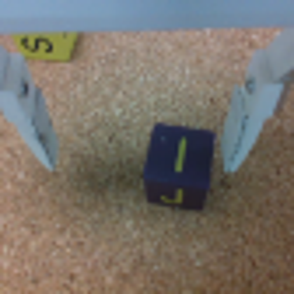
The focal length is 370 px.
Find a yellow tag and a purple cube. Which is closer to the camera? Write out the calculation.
Yellow tag: at (57, 47), depth ≈ 26.4 cm
Purple cube: at (176, 166), depth ≈ 17.9 cm
Depths: 17.9 < 26.4
Closer: purple cube
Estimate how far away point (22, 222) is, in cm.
21.5
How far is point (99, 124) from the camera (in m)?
0.246
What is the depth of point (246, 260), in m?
0.201
